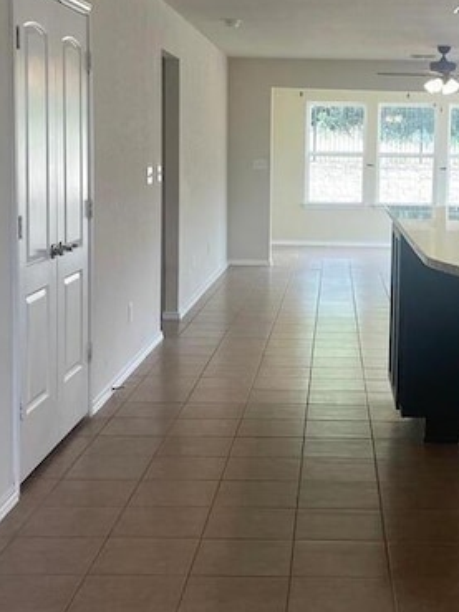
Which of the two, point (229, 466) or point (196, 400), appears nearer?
point (229, 466)

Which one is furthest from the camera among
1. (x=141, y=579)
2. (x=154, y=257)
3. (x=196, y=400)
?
(x=154, y=257)

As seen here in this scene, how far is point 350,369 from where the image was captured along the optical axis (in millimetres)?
6041

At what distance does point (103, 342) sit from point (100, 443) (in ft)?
2.64

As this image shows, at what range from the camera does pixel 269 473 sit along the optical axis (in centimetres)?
411

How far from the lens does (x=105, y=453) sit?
14.4 feet

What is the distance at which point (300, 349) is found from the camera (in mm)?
6638

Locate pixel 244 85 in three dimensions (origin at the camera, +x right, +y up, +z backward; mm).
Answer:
(169, 2433, -10482)

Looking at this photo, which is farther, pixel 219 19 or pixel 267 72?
pixel 267 72

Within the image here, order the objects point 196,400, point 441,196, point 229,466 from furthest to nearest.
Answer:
point 441,196, point 196,400, point 229,466

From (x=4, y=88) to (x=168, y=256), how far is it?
13.1 feet

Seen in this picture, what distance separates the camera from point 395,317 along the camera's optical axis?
16.6ft

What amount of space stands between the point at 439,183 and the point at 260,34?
513 cm

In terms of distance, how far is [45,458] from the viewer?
4.28m

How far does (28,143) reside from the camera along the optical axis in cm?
380

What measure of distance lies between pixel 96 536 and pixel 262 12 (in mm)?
4539

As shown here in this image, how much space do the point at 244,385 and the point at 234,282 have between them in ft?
13.6

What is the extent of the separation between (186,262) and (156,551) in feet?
15.6

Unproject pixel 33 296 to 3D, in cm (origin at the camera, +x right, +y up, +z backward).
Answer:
(-78, 4, -397)

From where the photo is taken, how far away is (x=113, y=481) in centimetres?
403

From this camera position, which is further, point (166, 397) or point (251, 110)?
point (251, 110)

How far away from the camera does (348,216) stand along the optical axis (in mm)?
12808

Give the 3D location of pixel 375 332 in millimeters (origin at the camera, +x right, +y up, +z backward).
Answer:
(1116, -202, -7231)
